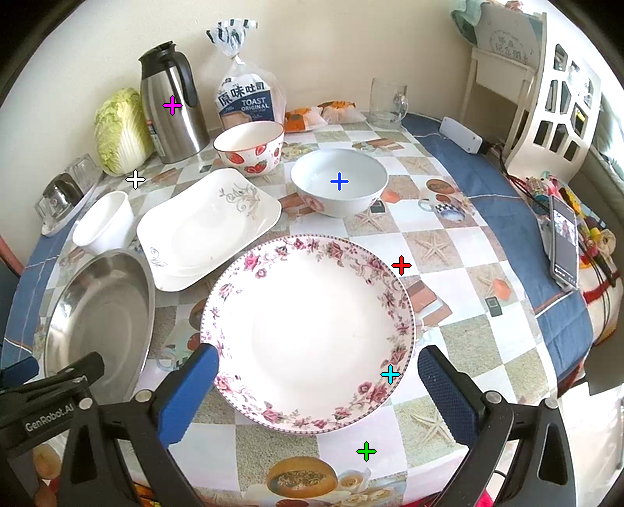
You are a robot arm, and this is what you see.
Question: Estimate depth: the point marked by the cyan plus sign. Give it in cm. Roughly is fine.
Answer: 17

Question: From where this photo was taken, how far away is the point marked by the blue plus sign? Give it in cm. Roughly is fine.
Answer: 30

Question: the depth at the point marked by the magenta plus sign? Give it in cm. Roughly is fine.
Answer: 32

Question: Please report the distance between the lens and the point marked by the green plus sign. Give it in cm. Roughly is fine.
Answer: 15

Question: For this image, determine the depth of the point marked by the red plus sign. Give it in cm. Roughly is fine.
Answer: 25

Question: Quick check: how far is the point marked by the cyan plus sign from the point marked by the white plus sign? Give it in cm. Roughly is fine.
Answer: 60

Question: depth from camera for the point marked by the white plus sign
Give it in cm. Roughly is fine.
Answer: 40

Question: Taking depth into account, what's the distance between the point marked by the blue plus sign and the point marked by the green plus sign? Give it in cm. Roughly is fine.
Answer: 30

